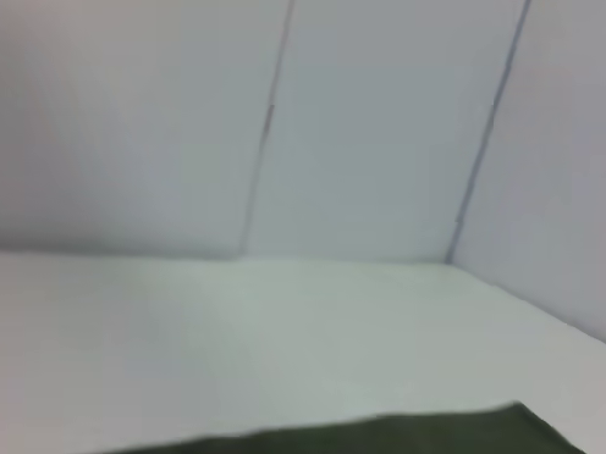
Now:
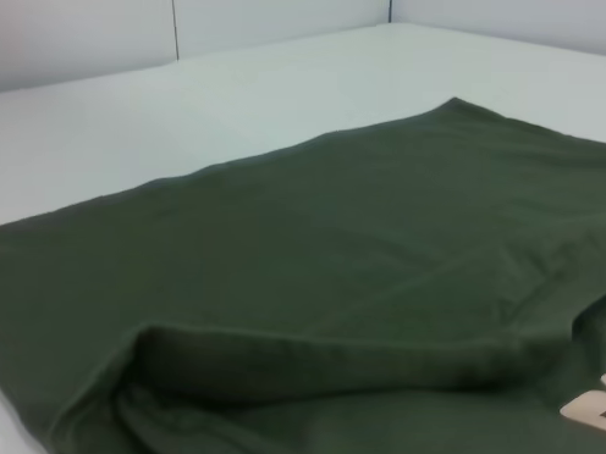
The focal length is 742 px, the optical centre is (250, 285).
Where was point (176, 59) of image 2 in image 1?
[241, 253]
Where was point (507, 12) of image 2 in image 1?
[573, 296]
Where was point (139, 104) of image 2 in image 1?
[199, 310]
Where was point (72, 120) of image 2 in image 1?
[129, 315]
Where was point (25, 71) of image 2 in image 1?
[93, 237]
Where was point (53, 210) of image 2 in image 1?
[89, 453]
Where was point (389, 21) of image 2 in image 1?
[448, 262]
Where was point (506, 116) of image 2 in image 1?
[570, 440]
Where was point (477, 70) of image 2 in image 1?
[538, 358]
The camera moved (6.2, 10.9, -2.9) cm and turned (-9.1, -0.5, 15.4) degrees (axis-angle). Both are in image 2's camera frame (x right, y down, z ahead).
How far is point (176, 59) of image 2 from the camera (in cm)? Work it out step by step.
Same point in image 1: (241, 253)
Lens distortion: small
Without the rotation = (241, 253) rotated by (9.1, 0.5, -15.4) degrees = (223, 137)
Shift in y = 137 - 59 = 78 px
Pixels from centre = 137 - 285 = -148 px
Depth = (focal length · move down - pixels from centre · move ahead) / shift = (742 · 10.9 - (-148) · (-2.9)) / 78 = (8087.8 - 429.2) / 78 = 7658.6 / 78 = 98.2 cm
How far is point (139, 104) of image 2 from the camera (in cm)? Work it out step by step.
Same point in image 1: (199, 310)
Lens distortion: small
Without the rotation = (199, 310) rotated by (9.1, 0.5, -15.4) degrees = (198, 205)
Shift in y = 205 - 104 = 101 px
Pixels from centre = 205 - 285 = -80 px
Depth = (focal length · move down - pixels from centre · move ahead) / shift = (742 · 10.9 - (-80) · (-2.9)) / 101 = (8087.8 - 232) / 101 = 7855.8 / 101 = 77.8 cm
